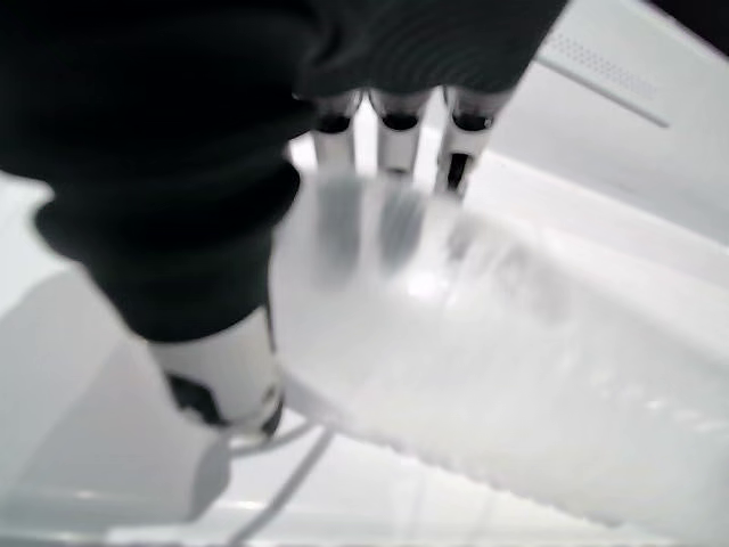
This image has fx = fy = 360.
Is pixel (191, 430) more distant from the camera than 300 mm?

no

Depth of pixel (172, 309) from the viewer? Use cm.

Depth: 6.3 cm.

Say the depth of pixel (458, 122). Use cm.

About 11.5 cm from the camera.

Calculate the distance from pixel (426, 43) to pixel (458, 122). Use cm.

approx 5.6 cm

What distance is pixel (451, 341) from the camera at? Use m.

0.159 m, roughly.

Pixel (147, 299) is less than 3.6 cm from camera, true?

no

